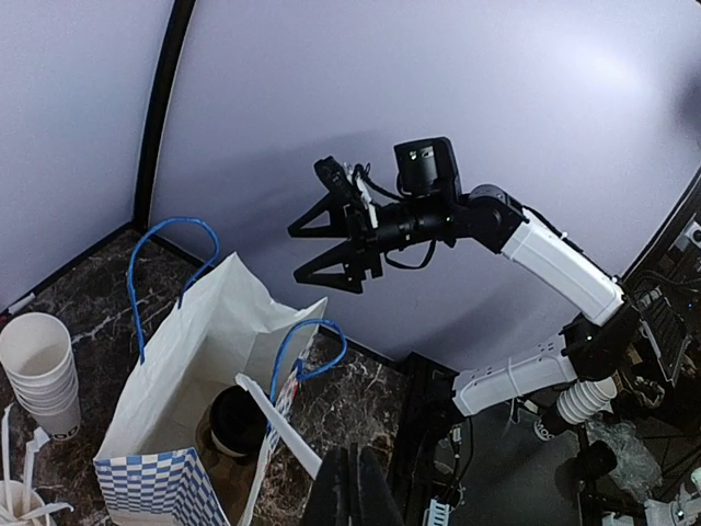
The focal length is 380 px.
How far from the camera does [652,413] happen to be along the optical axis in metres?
2.25

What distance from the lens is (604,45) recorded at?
436mm

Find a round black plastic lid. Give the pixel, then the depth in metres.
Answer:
[237, 418], 0.413 metres

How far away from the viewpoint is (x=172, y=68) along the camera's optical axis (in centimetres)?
63.8

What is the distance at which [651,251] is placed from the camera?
556mm

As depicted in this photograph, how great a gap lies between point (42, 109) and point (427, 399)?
768mm

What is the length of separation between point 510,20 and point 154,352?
0.66 meters

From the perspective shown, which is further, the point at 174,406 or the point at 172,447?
the point at 174,406

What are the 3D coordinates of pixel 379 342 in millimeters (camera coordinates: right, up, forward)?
(87, -177, 842)

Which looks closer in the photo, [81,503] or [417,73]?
[81,503]

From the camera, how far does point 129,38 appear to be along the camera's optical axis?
50.8cm

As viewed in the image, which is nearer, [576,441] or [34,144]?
[34,144]

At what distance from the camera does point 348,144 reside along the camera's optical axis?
645 millimetres

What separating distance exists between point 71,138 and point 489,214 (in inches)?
25.97

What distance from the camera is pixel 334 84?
59.9cm

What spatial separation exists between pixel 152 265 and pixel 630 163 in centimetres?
94.8

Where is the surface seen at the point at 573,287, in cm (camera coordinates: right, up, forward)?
(28.6, -2.8, 40.3)

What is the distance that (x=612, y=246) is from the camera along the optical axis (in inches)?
23.37
